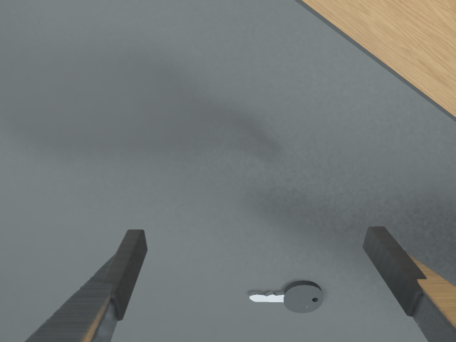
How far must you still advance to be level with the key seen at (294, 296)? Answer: 4.6 cm or so.
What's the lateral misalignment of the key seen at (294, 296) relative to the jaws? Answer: Roughly 3.4 cm right for the key seen at (294, 296).
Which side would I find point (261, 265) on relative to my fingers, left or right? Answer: Should be right.
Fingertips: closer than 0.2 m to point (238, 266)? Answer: Yes
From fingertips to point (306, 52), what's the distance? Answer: Roughly 8.3 cm.
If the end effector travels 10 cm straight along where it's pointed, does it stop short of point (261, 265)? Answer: No
